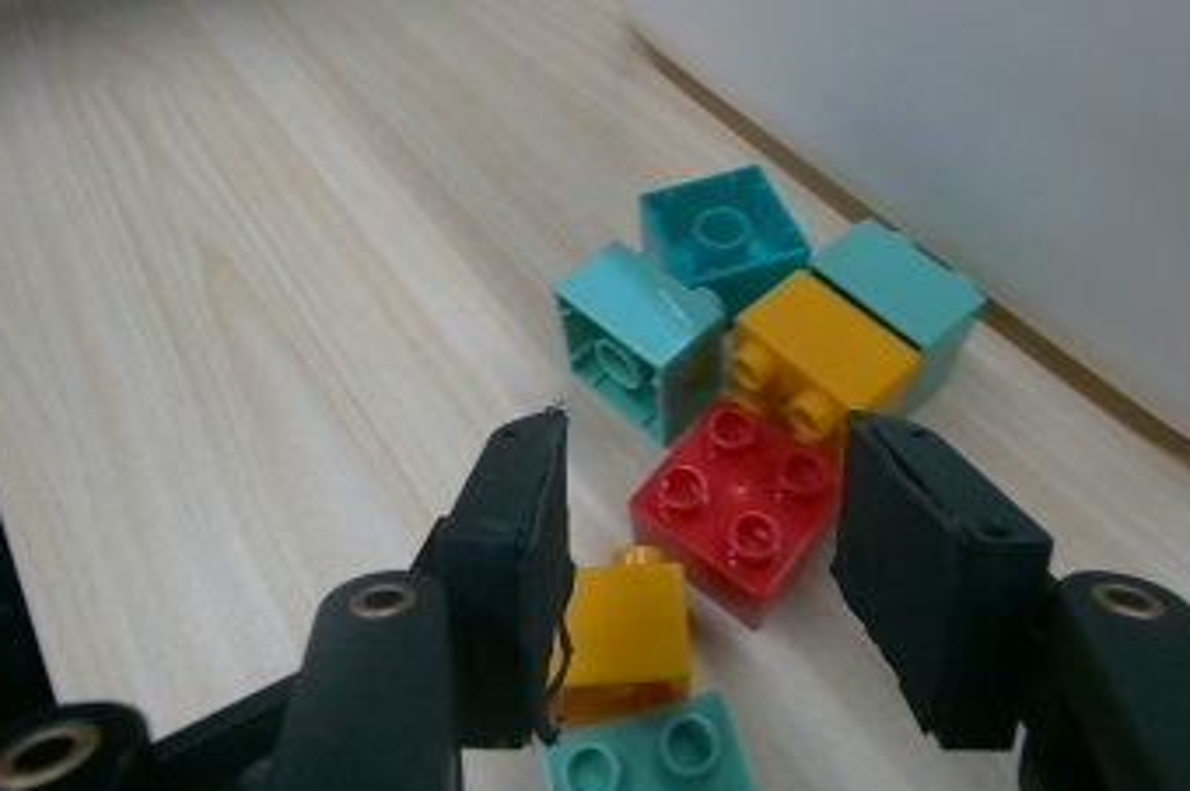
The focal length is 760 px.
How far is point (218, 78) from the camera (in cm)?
25.9
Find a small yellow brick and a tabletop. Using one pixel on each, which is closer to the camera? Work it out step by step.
Small yellow brick: pixel (624, 631), depth ≈ 12.2 cm
Tabletop: pixel (218, 285), depth ≈ 20.8 cm
Comparison: 12.2 < 20.8
Answer: small yellow brick
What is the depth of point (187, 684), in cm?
15.0
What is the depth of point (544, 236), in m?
0.210
